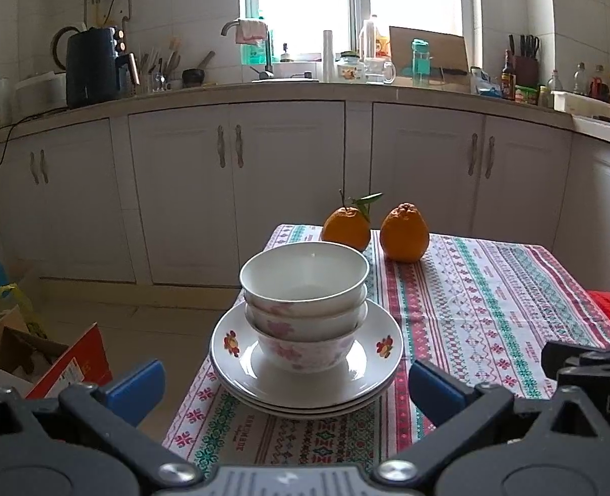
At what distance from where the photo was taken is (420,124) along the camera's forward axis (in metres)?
1.116

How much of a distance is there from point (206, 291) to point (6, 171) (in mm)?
1067

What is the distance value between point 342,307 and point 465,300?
0.932 feet

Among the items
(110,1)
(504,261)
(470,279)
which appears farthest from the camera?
(110,1)

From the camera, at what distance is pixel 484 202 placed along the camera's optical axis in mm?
1193

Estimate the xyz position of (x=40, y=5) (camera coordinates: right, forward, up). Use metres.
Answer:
(-1.359, 1.294, 1.324)

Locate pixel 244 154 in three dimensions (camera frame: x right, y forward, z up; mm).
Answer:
(-194, 1195, 307)

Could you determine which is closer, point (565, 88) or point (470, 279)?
point (470, 279)

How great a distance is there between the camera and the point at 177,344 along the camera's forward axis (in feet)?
4.085

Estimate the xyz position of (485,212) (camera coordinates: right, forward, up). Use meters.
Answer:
(0.633, 1.208, 0.131)

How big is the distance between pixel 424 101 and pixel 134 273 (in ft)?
4.076

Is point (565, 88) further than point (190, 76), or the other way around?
point (190, 76)

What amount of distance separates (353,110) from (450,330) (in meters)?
0.870

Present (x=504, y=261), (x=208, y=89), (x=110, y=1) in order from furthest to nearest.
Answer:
1. (x=110, y=1)
2. (x=208, y=89)
3. (x=504, y=261)

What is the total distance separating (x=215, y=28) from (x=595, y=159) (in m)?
1.584

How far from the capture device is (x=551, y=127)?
1.052 metres

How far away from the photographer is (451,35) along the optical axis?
1398 millimetres

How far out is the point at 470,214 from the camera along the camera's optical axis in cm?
121.8

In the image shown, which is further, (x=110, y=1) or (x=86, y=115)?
(x=110, y=1)

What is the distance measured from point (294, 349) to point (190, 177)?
106.6cm

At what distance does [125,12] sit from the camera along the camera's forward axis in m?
1.390

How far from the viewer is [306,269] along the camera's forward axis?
0.353m

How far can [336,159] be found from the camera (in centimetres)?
118.5
